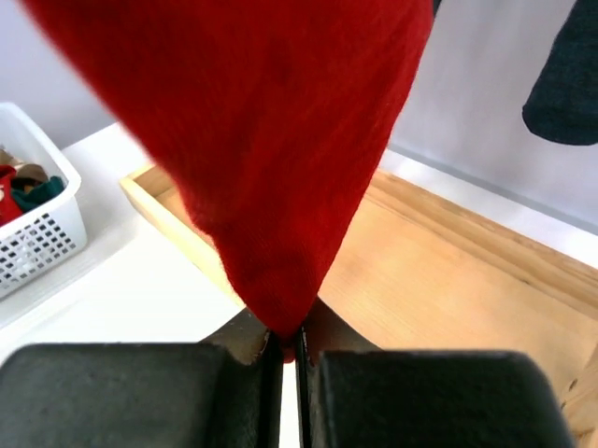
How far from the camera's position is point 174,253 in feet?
1.535

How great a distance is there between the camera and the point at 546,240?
42.6 centimetres

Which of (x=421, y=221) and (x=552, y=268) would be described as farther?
(x=421, y=221)

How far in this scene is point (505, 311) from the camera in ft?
1.196

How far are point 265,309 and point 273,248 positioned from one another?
0.017m

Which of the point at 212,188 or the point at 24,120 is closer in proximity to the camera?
the point at 212,188

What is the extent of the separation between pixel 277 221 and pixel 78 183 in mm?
427

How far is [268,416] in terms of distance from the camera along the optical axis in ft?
0.184

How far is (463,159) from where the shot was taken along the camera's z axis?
1.716 feet

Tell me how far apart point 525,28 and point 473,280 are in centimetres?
26.9

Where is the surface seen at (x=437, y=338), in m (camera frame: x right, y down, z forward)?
(0.135, 0.108, 0.353)

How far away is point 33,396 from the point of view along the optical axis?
0.103ft

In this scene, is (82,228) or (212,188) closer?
(212,188)

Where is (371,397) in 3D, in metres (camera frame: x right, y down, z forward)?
(0.006, 0.015, 0.031)

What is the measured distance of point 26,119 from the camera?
21.11 inches

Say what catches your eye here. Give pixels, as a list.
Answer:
- red sock (270,158)

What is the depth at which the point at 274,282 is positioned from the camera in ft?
0.266

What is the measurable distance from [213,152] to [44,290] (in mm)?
500
